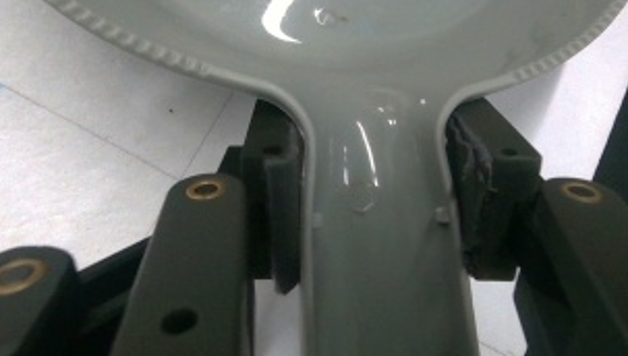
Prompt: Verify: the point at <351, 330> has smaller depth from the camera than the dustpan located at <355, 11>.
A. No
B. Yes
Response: B. Yes

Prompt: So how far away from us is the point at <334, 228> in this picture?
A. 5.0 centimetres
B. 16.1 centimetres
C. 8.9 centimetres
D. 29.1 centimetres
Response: C. 8.9 centimetres

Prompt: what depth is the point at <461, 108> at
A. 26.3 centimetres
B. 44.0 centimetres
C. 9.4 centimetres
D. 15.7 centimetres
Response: C. 9.4 centimetres

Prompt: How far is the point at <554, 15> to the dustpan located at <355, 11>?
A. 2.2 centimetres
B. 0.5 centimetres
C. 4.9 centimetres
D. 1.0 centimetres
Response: C. 4.9 centimetres

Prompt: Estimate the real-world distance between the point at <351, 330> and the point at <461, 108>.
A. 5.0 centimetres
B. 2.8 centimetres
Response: A. 5.0 centimetres

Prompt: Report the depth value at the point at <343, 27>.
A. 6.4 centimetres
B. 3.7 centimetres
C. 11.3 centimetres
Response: C. 11.3 centimetres

